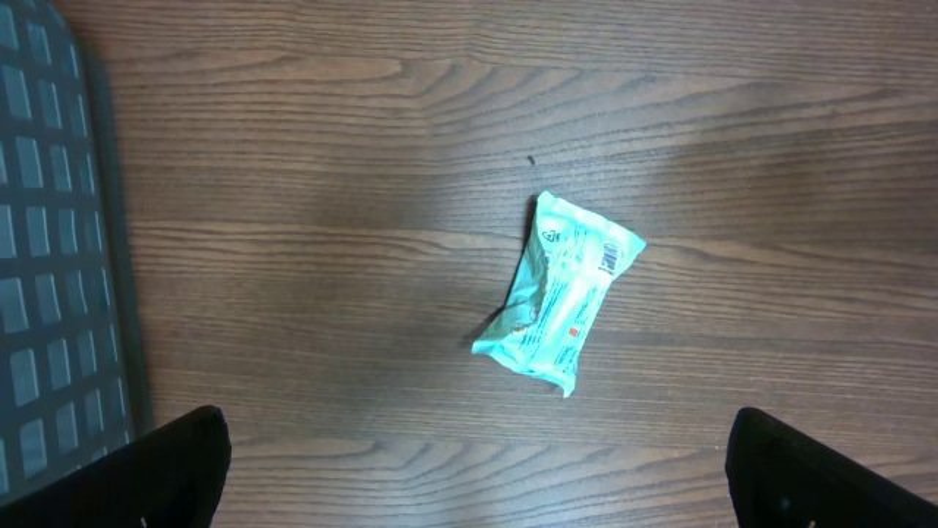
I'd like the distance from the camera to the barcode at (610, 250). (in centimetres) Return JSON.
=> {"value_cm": 33.0}
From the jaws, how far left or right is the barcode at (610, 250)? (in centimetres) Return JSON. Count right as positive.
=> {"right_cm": 9.6}
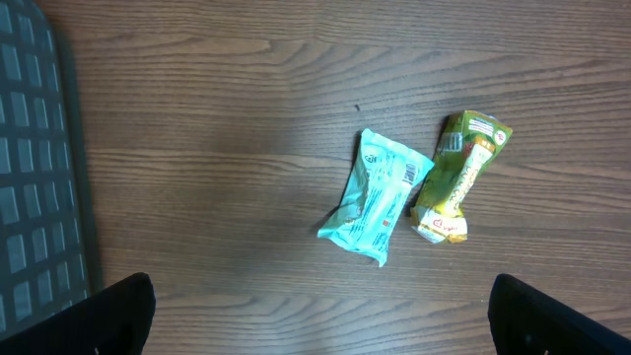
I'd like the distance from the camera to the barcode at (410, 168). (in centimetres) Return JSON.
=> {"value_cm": 33.0}
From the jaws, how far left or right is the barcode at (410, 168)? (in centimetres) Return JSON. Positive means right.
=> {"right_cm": 9.7}
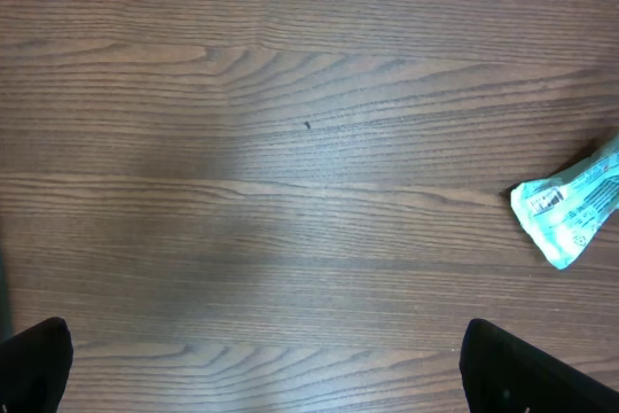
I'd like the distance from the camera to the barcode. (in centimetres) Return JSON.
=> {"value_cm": 34.1}
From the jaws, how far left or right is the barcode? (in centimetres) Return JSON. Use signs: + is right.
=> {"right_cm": 26.4}
